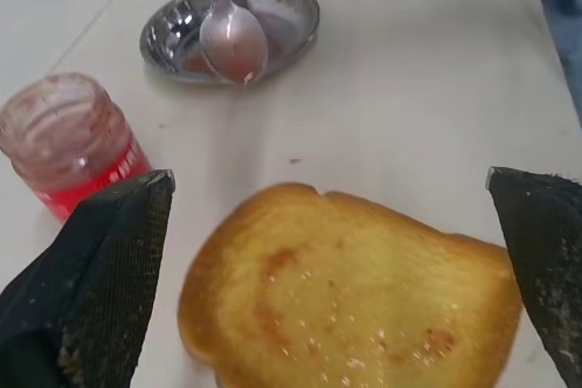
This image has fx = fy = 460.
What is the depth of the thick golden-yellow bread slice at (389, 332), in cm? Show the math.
Real span ≈ 13.8 cm
Opposite edges: (187, 275), (503, 365)
Span in pixels = √((503 − 187)² + (365 − 275)²) = 329 px
Distance from the camera = focal length × real span / span in pixels = 460 × 13.8 / 329 = 19.3 cm
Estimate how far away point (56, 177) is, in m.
0.216
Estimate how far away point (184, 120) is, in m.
0.319
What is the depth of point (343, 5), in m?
0.391
